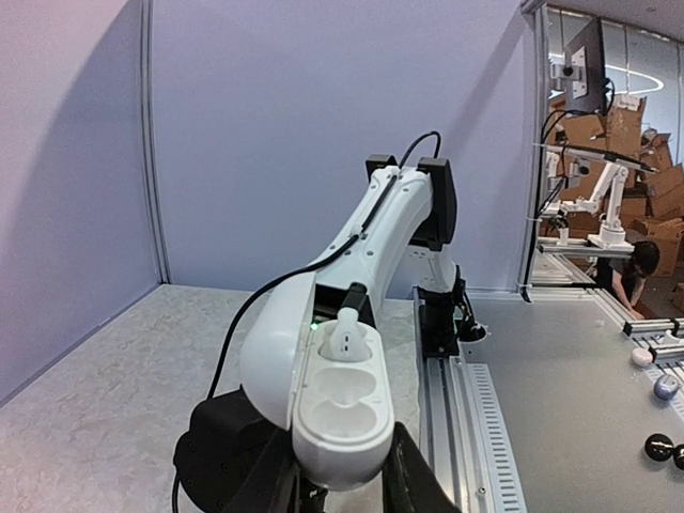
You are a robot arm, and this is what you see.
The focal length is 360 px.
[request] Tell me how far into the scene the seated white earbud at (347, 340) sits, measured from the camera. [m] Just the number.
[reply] 0.096
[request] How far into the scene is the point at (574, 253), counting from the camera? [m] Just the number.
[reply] 1.156
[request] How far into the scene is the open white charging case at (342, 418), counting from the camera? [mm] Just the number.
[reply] 75
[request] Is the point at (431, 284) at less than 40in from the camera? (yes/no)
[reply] Yes.
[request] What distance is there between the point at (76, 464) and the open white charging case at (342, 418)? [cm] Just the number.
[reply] 52.9
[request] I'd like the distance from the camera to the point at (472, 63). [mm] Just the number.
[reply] 732
